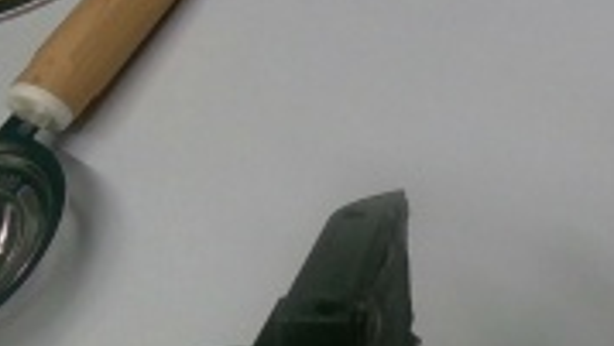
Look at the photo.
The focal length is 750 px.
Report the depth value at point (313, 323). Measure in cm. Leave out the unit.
7.5
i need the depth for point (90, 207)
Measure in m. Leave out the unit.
0.225
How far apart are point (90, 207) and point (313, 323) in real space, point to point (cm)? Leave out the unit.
16.2
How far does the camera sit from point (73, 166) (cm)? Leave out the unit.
23.7
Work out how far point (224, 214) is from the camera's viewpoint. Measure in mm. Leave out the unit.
209
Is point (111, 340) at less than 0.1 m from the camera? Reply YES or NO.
NO
